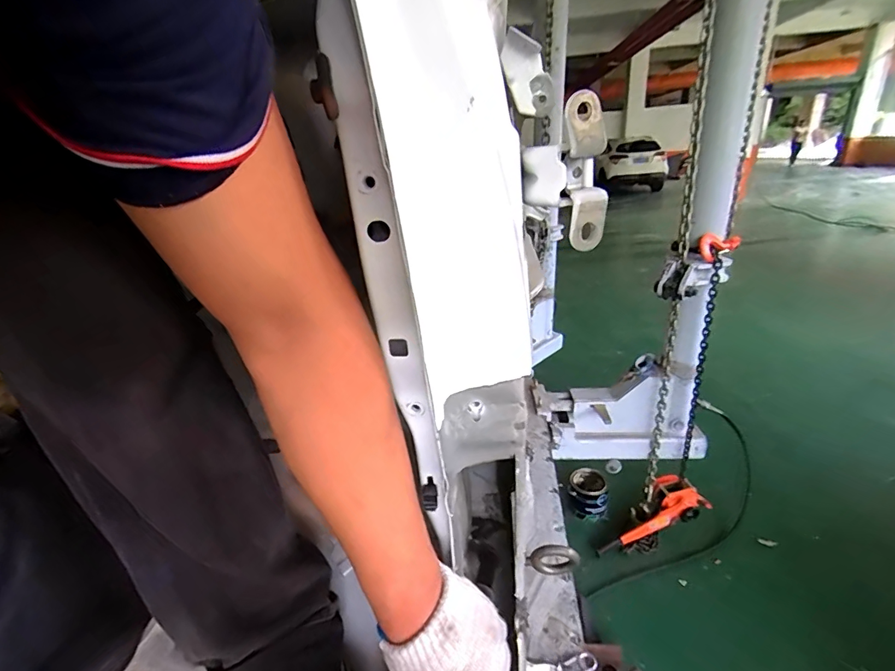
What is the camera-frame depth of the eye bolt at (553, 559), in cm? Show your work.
Edges: (527, 559), (580, 559)
True size across the line of sight ≈ 7.8 cm
Apparent size = 580 - 527 = 53 px
Focal length ≈ 430 px
Depth = focal length × true size / apparent size = 430 × 7.8 / 53 = 63.3 cm
